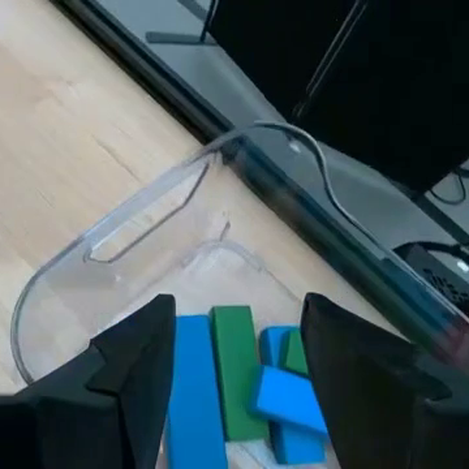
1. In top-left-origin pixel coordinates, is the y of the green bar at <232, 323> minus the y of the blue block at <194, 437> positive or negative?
negative
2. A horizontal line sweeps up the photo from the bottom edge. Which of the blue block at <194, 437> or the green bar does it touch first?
the blue block
